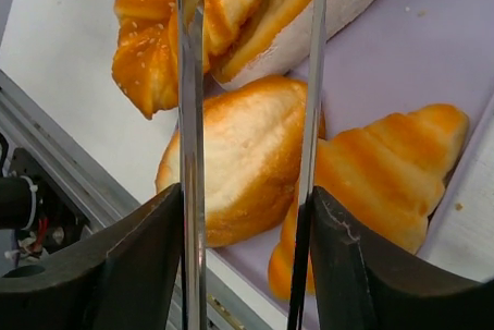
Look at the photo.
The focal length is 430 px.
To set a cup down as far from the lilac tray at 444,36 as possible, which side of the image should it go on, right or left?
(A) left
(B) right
A
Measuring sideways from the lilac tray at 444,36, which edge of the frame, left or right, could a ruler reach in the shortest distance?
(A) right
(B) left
A
